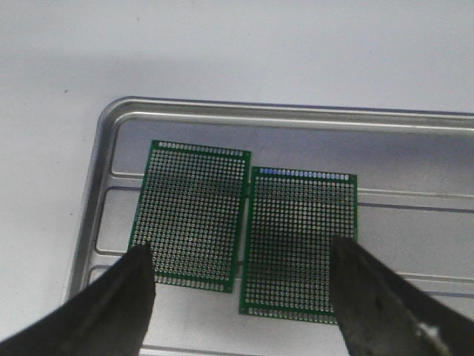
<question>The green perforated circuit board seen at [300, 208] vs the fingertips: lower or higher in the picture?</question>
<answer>Higher</answer>
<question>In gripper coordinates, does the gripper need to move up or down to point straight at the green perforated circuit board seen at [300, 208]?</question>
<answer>Down</answer>
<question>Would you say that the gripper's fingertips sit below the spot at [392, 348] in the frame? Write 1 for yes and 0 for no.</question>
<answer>0</answer>
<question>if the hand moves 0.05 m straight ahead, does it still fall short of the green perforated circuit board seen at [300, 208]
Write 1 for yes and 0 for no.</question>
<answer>1</answer>
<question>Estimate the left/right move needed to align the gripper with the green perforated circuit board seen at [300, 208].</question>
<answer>Right by 3.4 cm</answer>
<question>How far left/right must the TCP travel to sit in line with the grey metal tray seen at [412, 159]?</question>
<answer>Right by 9.9 cm</answer>
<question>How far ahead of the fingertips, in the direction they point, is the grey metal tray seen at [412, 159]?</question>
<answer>10.5 cm</answer>
